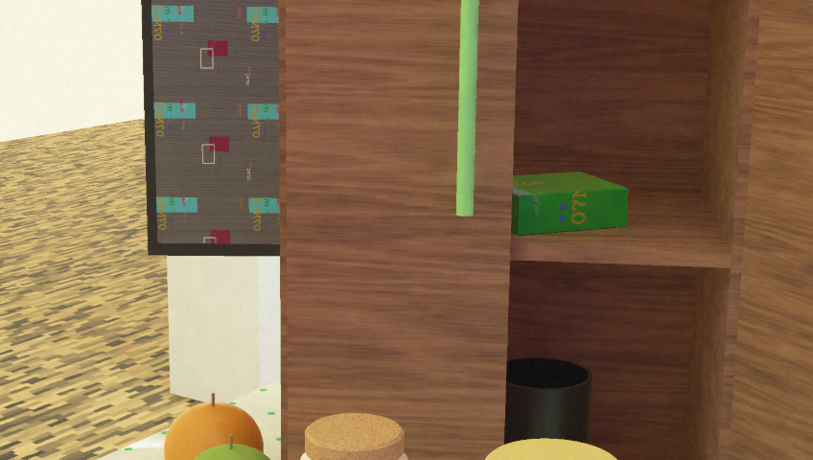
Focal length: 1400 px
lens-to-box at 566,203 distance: 959 mm
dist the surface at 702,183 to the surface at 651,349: 143 mm
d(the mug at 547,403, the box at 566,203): 160 mm
